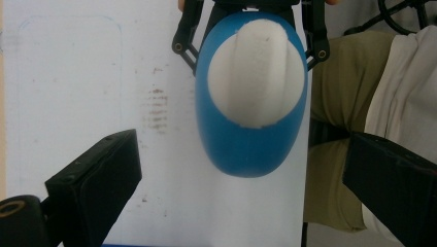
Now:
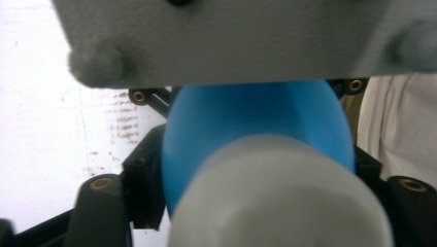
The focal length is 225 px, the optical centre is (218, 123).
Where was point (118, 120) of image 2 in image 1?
[150, 113]
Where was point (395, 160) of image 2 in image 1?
hidden
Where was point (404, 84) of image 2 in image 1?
[407, 96]
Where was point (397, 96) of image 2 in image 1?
[400, 106]
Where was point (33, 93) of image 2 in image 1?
[81, 85]
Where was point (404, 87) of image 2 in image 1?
[407, 99]
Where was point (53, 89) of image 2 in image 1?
[98, 83]
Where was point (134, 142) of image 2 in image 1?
[162, 133]
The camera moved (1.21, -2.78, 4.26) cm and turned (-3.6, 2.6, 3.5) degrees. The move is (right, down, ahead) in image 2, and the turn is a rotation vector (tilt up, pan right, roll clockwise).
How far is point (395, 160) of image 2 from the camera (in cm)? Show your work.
Same point in image 1: hidden, so can't triangulate
Estimated depth ≈ 32.7 cm
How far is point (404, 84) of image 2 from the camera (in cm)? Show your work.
Same point in image 1: (407, 96)
Lens distortion: small
With the camera's turn undone = (407, 96) rotated by (3.6, -2.6, -3.5) degrees = (390, 72)
Shift in x = 390 - 404 = -14 px
Pixels from centre = 390 - 218 = 172 px
Depth = (focal length · move right - pixels from centre · move ahead) / shift = (225 · 1.21 - 172 · 4.26) / (-14) = (272.25 - 732.72) / (-14) = -460.47 / (-14) = 32.9 cm
